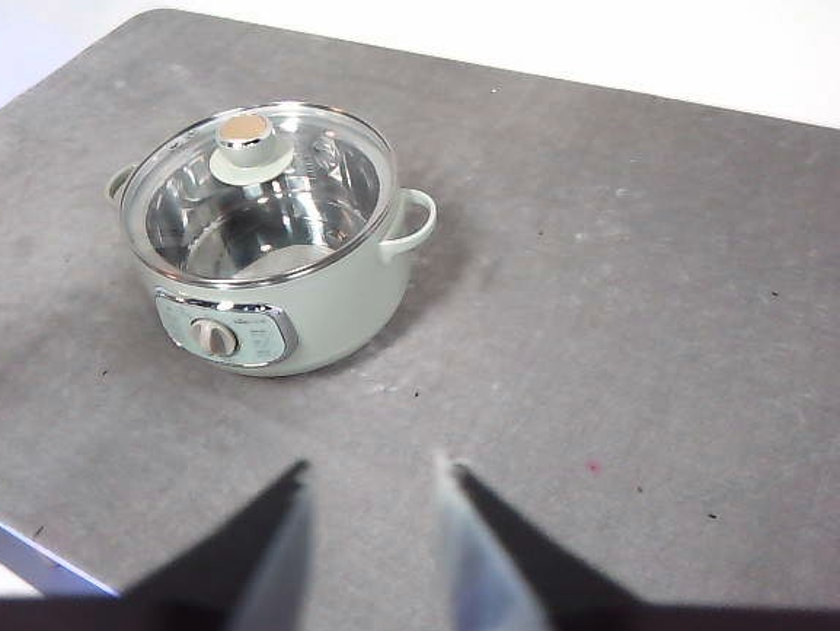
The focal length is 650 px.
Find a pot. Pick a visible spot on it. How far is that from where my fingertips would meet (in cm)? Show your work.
Where the fingertips would meet: at (385, 474), depth: about 13.4 cm
Pot: at (331, 312), depth: about 52.7 cm
Ahead = object depth - fingertip depth = 52.7 - 13.4 = 39.3 cm
Right of the fingertips: about -4.4 cm
Down from the fingertips: about -5.4 cm
Straight-line distance = sqrt(ahead^2 + right^2 + down^2) = sqrt(39.3^2 + (-4.4)^2 + (-5.4)^2) = 39.9 cm
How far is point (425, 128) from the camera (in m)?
0.804
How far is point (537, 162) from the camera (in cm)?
74.6
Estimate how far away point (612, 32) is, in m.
0.774
